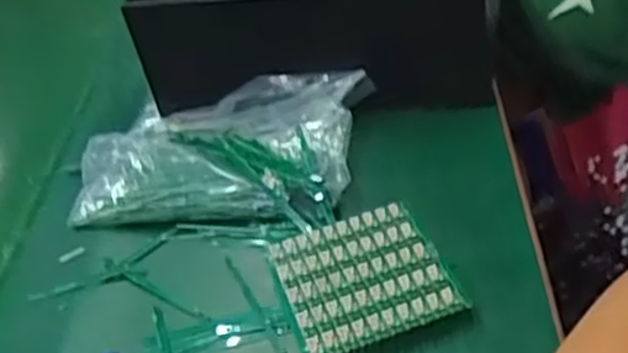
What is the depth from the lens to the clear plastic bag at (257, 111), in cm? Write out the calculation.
Opposite edges: (82, 157), (349, 142)
True size across the view: about 16.7 cm
Size in pixels = sqrt((349 - 82)^2 + (157 - 142)^2) = 267 px
Focal length: about 820 px
Distance from the camera = focal length * true size / size in pixels = 820 * 16.7 / 267 = 51.3 cm
